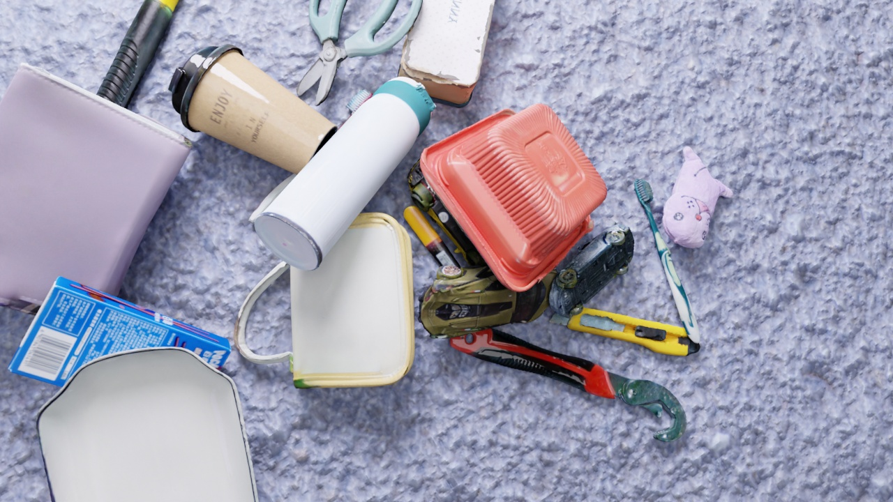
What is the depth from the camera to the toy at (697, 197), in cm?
70.4
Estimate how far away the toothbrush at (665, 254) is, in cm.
70.0
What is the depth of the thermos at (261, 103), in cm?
61.8
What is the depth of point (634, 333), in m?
0.68
